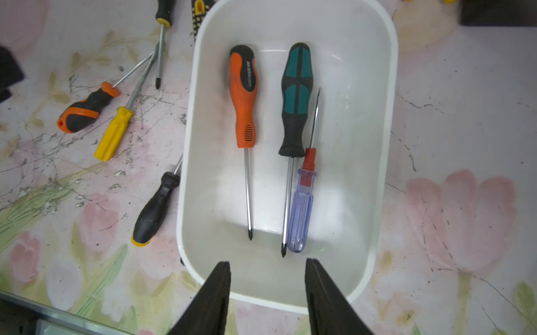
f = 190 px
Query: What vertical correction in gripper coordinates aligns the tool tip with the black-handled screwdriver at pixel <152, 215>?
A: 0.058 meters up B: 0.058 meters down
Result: B
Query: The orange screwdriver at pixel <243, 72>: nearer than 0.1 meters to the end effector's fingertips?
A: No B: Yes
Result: A
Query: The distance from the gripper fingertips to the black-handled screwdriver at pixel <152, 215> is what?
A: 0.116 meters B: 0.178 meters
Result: B
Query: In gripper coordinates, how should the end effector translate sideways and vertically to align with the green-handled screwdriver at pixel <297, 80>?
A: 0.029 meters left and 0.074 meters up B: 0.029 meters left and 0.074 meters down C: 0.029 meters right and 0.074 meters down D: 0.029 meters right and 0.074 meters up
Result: D
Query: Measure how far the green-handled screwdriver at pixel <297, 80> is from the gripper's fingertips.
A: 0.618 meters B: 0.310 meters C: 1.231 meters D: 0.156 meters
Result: D
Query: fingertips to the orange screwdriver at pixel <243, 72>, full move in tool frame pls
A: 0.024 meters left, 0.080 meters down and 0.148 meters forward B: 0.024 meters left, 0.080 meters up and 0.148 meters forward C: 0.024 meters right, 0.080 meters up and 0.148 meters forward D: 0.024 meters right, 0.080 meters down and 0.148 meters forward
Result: B
